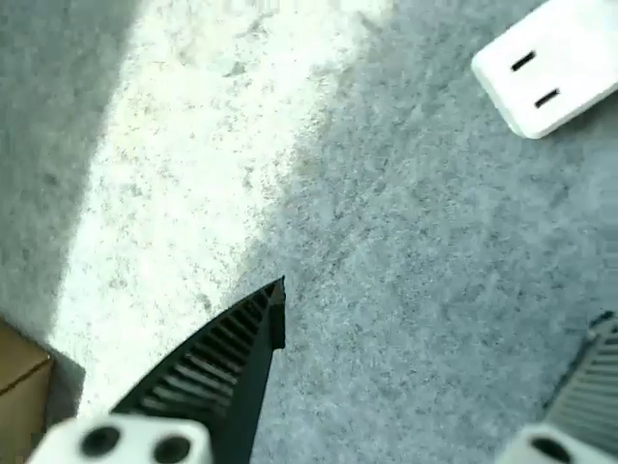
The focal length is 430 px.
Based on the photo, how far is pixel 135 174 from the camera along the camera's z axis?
191 millimetres

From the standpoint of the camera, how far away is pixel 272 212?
0.573 ft

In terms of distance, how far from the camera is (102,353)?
0.767 ft

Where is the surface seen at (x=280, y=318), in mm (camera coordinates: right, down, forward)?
(-8, 23, 119)

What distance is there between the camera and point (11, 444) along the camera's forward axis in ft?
0.729

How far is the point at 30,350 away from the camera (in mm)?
243

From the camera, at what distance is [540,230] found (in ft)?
0.475

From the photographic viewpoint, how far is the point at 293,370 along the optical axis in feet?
0.647

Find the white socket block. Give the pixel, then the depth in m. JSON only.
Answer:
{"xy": [545, 63], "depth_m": 0.116}

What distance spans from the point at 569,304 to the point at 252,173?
0.404 feet

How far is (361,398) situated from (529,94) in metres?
0.135

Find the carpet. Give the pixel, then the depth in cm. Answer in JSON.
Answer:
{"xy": [385, 243], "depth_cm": 16.3}

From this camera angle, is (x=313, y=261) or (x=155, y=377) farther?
(x=313, y=261)

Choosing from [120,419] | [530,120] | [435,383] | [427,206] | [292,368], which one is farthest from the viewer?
[292,368]

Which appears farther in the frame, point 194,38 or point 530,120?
point 194,38

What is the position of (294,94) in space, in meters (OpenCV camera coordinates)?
(-0.005, -0.050, 0.157)

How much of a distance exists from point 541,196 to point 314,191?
0.077 m

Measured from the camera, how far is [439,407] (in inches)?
7.01

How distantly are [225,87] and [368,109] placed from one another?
0.055 m
